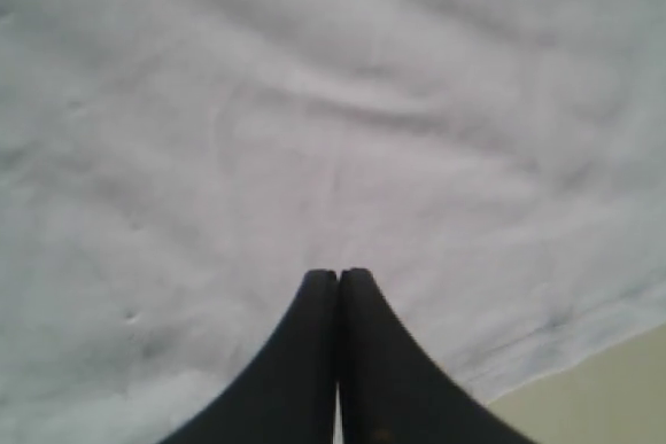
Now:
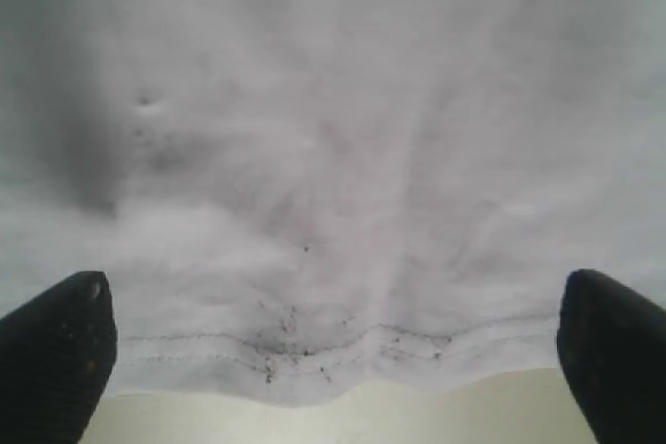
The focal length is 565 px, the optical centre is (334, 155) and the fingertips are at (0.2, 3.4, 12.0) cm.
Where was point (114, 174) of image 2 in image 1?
[121, 370]
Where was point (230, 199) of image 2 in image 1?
[200, 360]
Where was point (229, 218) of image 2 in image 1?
[202, 374]
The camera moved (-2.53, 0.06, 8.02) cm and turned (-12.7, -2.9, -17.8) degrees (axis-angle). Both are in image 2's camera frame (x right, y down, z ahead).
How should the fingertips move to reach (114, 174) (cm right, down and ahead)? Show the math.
Match in image 1: (121, 370)
Lens distortion: small, but there's too little parallax to triangulate reliably
Depth by eye ≈ 13.0 cm
Right of the camera = (x - centre x) × depth / focal length = (114 - 334) × 13.0 / 565 = -5.1 cm
Down from the camera = (y - centre y) × depth / focal length = (174 - 155) × 13.0 / 565 = 0.4 cm
From the fingertips = (right, down, depth) - fingertips = (-5.1, 0.4, 13.0) - (0.2, 3.4, 12.0) = (-5.3, -3.0, 1.0) cm
Would closing now pinch that exact spot? no
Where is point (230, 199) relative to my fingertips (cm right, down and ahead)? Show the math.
Match in image 1: (200, 360)
Lens distortion: small, but there's too little parallax to triangulate reliably
Depth by eye ≈ 13.7 cm
Right of the camera = (x - centre x) × depth / focal length = (230 - 334) × 13.7 / 565 = -2.5 cm
Down from the camera = (y - centre y) × depth / focal length = (199 - 155) × 13.7 / 565 = 1.1 cm
From the fingertips = (right, down, depth) - fingertips = (-2.5, 1.1, 13.7) - (0.2, 3.4, 12.0) = (-2.7, -2.3, 1.7) cm
Would closing now pinch that exact spot? no
